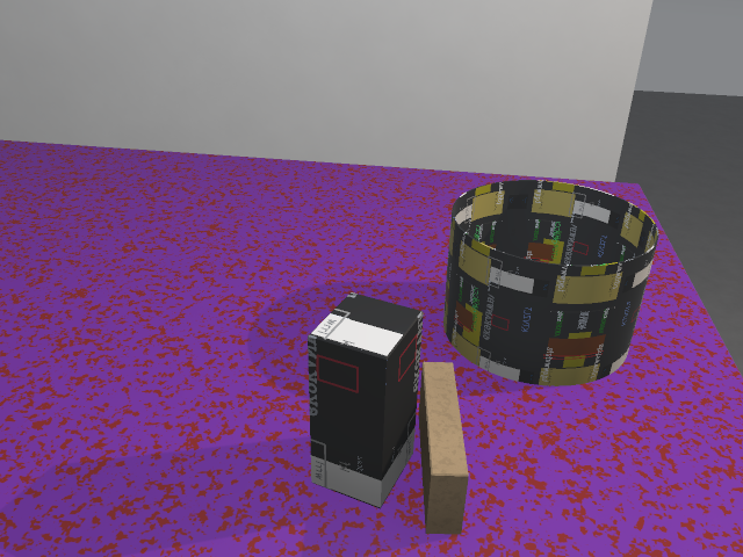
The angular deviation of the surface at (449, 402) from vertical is 90 degrees.
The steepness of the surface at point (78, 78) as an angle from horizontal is 90 degrees.
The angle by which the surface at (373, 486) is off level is 90 degrees.
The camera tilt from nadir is 60 degrees.
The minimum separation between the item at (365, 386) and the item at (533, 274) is 10 cm.
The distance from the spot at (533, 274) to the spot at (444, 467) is 15 cm.
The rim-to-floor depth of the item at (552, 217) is 10 cm.
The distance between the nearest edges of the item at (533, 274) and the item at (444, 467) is 6 cm.
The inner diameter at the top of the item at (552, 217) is 15 cm.
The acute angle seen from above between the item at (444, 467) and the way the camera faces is 0 degrees.
